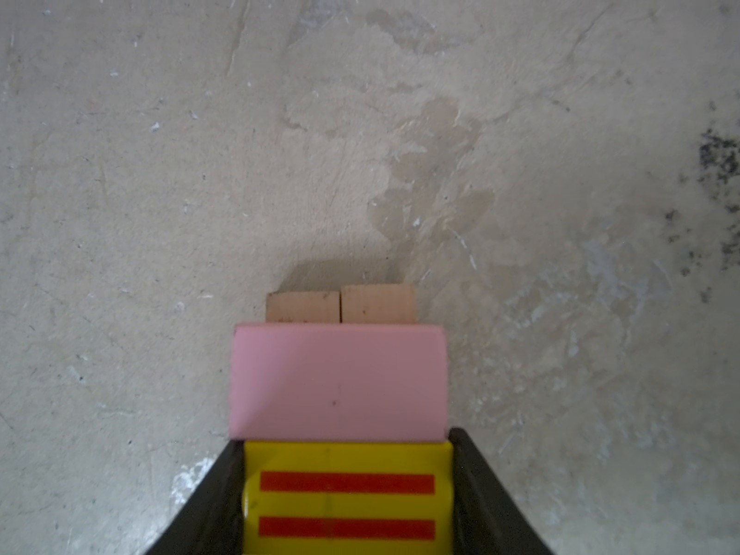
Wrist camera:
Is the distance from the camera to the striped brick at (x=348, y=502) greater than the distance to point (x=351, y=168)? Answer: no
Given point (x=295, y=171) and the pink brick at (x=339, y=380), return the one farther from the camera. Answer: point (x=295, y=171)
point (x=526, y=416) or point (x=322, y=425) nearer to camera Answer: point (x=322, y=425)
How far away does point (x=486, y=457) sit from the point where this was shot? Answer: approx. 0.119 meters
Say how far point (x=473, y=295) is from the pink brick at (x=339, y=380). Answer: approx. 0.064 meters
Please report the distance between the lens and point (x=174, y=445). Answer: approx. 0.106 meters
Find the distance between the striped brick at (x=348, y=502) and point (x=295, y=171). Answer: approx. 0.103 meters
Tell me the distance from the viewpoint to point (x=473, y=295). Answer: approx. 0.123 meters
